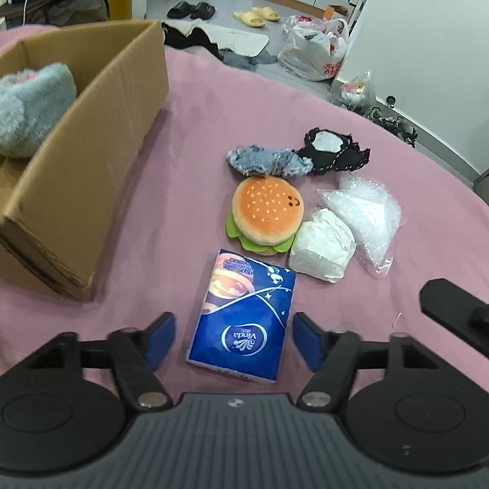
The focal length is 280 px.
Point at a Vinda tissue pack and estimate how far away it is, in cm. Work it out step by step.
Position in the image: (243, 314)
Opposite edges: (203, 305), (285, 330)
Size in pixels = √((285 − 203)² + (330 − 305)²) = 86 px
Actual size ≈ 4.7 cm
Distance from the camera = focal length × actual size / size in pixels = 280 × 4.7 / 86 = 15.3 cm
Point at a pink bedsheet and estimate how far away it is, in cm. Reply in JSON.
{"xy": [407, 150], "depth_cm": 25.7}
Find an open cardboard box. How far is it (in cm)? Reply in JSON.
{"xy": [87, 157], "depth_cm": 11.3}
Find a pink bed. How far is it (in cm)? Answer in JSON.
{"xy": [445, 210], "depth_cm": 23.0}
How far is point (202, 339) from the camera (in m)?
0.139
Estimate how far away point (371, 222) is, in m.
0.186
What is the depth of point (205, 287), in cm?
16.7
